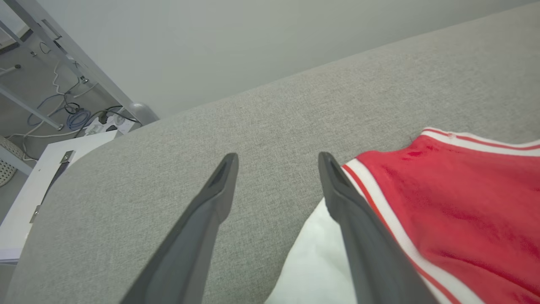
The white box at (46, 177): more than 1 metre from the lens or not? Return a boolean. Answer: False
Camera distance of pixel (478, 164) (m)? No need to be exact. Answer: 0.14 metres
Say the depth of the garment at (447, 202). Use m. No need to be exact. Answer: 0.13 metres
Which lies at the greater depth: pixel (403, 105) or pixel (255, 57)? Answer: Pixel (255, 57)
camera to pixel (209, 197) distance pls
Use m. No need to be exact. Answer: 0.08 metres
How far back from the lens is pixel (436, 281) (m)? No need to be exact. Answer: 0.11 metres
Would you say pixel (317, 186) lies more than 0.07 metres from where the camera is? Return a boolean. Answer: True
